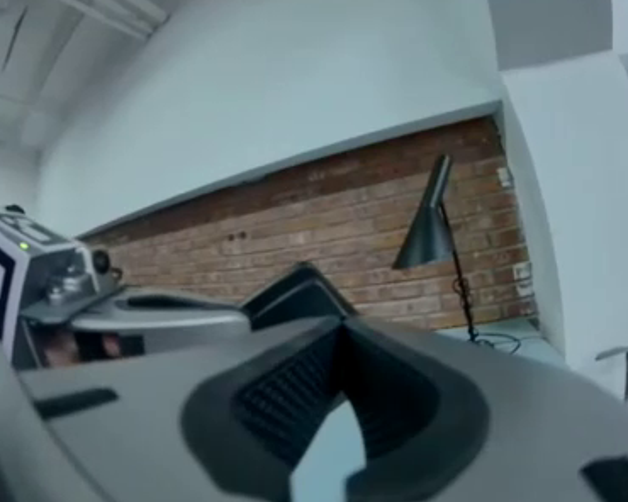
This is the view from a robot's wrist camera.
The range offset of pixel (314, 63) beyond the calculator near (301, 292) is 575 mm.
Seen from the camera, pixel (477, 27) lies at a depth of 440 mm.
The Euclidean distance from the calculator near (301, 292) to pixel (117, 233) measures 2016 mm.
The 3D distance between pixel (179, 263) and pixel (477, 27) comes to 1593 mm.
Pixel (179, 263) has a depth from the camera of 1306 mm.
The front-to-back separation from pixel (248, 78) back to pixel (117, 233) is 758 mm.
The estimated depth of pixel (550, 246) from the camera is 476 mm.
